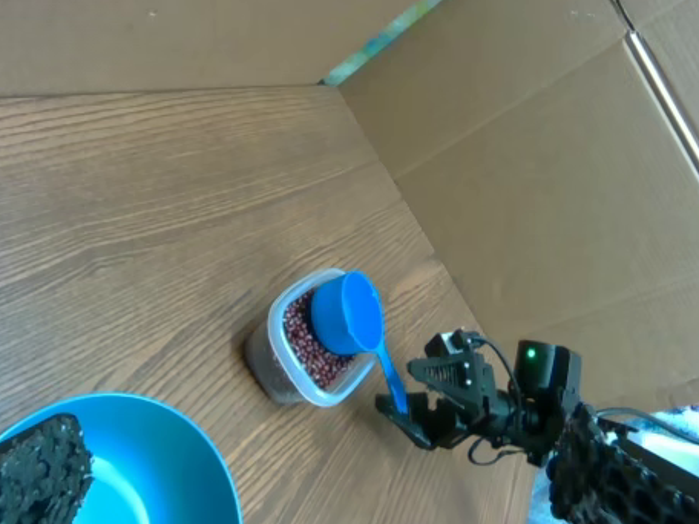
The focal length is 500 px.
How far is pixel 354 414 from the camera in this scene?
599 millimetres

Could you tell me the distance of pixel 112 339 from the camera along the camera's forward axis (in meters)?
0.407

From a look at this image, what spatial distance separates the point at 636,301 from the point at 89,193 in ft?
2.744

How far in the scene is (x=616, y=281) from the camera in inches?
33.63

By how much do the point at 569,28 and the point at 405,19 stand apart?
0.267 m

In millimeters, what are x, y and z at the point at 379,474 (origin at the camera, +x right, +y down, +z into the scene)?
(35, 251, 587)

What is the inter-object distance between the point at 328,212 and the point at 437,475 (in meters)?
0.401

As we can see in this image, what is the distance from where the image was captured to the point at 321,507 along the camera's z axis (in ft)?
1.638

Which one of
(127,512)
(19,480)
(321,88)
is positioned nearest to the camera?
(19,480)

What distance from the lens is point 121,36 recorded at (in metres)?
0.452

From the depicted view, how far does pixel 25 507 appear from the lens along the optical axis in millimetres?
77

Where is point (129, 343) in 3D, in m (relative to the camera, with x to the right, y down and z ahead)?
(-0.188, 0.070, 0.417)

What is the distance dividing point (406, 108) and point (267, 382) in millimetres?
616

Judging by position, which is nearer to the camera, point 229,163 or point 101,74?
point 101,74

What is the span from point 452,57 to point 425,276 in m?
0.382

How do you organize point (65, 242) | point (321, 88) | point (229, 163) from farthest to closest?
point (321, 88)
point (229, 163)
point (65, 242)

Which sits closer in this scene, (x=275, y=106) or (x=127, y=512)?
(x=127, y=512)

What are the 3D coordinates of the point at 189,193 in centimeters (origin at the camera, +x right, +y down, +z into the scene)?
(-17.8, -7.6, 54.6)

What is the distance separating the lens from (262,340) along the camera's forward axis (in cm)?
48.2

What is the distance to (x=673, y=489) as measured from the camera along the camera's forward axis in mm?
69

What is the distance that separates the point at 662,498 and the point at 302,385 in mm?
400

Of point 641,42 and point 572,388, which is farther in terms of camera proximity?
point 641,42

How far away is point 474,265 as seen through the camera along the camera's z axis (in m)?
0.952
